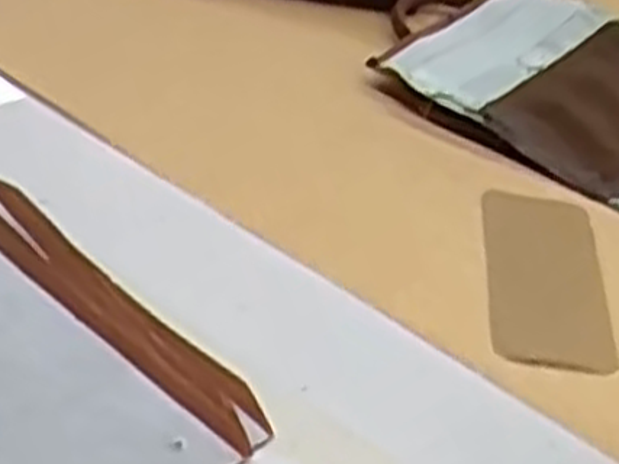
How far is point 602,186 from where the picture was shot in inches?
30.28

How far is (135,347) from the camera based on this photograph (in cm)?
56.5

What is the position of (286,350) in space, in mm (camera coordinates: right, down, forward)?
(-13, 64, 605)

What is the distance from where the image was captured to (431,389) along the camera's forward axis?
58.5 centimetres

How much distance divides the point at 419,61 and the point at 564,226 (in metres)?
0.198

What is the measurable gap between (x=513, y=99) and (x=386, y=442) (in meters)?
0.361

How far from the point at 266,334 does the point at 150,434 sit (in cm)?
11.5

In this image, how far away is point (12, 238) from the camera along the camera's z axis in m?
0.626

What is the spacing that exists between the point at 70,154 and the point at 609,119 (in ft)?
1.280

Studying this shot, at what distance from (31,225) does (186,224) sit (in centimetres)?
9.2

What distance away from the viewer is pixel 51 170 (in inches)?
27.79

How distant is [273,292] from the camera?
0.635 m

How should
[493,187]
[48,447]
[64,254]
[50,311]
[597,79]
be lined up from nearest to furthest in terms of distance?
1. [48,447]
2. [50,311]
3. [64,254]
4. [493,187]
5. [597,79]

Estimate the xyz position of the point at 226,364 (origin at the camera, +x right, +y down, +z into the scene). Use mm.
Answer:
(-44, 70, 593)

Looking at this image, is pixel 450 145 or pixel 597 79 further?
pixel 597 79

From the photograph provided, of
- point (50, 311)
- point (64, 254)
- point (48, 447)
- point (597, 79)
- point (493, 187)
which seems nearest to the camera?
point (48, 447)

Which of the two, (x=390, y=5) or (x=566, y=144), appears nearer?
(x=566, y=144)

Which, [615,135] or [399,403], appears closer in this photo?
[399,403]

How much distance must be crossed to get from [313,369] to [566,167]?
27.9cm

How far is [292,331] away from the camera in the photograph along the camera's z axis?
614mm

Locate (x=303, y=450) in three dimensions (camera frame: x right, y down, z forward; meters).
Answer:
(-0.003, 0.108, 0.554)

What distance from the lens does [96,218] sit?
0.683 meters

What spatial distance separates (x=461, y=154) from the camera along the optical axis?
2.540 feet
